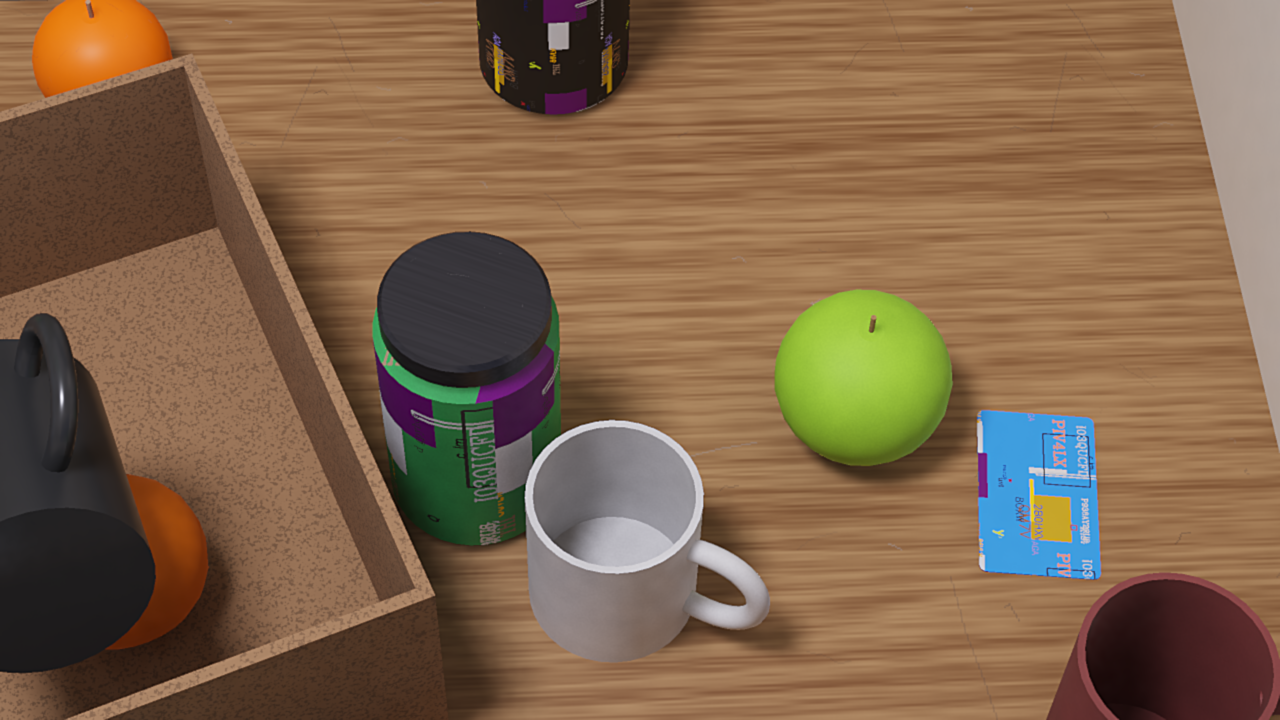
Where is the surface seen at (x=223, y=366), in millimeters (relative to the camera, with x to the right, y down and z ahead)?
(-195, 3, 1076)

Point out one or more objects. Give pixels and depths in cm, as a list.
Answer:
- card (1037, 495): 104.8 cm

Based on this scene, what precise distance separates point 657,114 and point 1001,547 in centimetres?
29.5

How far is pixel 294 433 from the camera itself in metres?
1.056

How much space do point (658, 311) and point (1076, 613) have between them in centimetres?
24.4

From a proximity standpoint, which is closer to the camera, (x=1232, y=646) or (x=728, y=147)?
(x=1232, y=646)

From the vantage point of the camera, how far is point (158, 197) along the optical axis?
3.567ft

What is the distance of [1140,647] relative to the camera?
943 millimetres

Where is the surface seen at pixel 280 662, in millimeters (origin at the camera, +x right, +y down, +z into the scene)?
(-136, 114, 867)

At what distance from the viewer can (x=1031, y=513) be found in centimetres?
104.2

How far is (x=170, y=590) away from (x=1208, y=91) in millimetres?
575

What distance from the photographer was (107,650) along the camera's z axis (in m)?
0.991

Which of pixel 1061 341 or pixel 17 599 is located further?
pixel 1061 341

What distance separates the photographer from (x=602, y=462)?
0.994m

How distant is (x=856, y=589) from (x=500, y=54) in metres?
0.326

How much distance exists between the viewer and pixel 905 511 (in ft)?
3.420

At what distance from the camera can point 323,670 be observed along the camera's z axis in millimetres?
886
